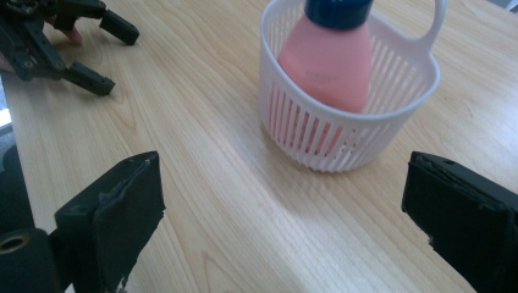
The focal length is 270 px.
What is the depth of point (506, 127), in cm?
25.7
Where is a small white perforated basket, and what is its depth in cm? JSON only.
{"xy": [339, 138], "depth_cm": 17.1}
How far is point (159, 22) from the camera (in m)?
0.352
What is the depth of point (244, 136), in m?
0.252
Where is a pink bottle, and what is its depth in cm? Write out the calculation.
Pixel: (324, 56)
Endpoints: (280, 54), (370, 56)
Size in the image = √((370 - 280)² + (56 - 54)²) = 90 px
Actual size ≈ 5.8 cm
Distance = focal length · actual size / size in the image = 270 · 5.8 / 90 = 17.4 cm
